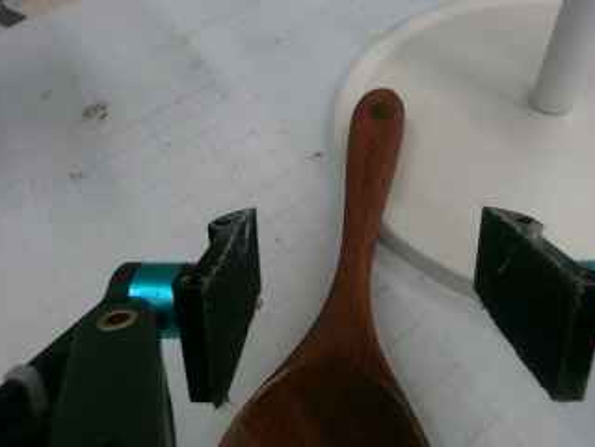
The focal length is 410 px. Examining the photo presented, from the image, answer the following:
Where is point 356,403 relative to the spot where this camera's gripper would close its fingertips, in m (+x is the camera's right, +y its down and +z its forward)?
(0.000, 0.048, 0.009)

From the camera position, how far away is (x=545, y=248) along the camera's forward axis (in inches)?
2.92

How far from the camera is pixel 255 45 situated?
0.909ft

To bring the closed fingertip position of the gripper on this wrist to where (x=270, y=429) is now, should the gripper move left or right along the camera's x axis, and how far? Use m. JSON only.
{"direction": "left", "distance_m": 0.025}

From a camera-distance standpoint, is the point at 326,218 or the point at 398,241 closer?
the point at 398,241

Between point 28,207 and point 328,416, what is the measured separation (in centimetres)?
19.8

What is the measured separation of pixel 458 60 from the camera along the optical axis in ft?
0.694

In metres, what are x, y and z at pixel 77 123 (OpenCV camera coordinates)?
(-0.138, -0.063, 0.265)

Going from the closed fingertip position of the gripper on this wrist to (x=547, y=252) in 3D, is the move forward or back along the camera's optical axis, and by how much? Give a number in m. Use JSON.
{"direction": "back", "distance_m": 0.039}

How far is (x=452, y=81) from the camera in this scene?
0.667ft

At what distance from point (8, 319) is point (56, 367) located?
0.150 metres

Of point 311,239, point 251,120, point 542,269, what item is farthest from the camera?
point 251,120

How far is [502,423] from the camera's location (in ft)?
0.406

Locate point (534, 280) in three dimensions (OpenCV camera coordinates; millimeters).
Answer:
(46, 11, 75)

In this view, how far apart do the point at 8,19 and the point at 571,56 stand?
0.469 meters

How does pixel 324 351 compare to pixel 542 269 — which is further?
pixel 324 351

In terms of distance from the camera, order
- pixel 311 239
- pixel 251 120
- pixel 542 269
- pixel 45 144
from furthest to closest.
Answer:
pixel 45 144 → pixel 251 120 → pixel 311 239 → pixel 542 269

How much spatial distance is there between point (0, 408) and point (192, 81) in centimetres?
23.7

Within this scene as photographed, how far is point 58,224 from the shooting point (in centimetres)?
21.6

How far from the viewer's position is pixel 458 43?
0.220m

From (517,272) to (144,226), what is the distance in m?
0.172

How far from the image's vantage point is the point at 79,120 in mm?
266

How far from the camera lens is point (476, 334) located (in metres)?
0.141

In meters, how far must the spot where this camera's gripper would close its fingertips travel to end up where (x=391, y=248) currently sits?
0.060

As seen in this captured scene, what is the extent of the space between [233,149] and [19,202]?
0.121 metres

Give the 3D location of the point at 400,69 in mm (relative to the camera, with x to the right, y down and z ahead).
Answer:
(56, -84, 216)

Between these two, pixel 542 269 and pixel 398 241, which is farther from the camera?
pixel 398 241
